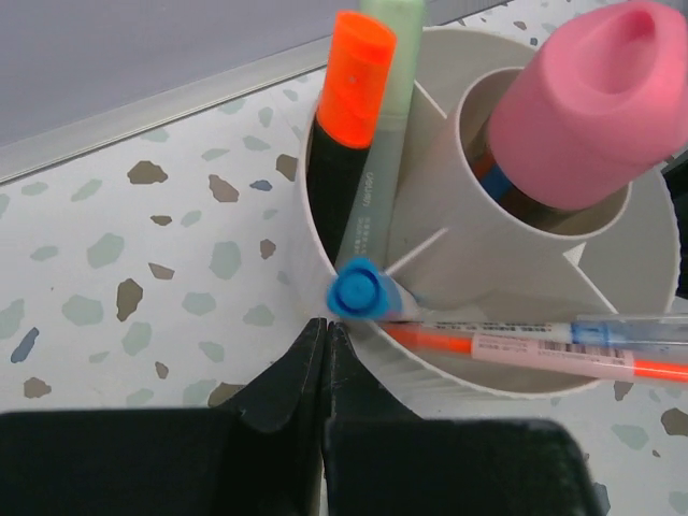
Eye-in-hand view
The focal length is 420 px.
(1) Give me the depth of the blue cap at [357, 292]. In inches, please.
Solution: The depth is 4.9 inches.
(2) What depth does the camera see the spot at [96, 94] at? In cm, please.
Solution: 23.6 centimetres.
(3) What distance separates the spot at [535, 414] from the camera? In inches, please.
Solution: 8.9 inches.
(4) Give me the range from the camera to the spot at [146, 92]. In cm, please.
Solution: The depth is 24.4 centimetres.
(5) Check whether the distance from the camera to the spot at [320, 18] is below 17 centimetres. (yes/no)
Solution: No.
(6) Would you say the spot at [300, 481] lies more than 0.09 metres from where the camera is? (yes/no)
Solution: No.
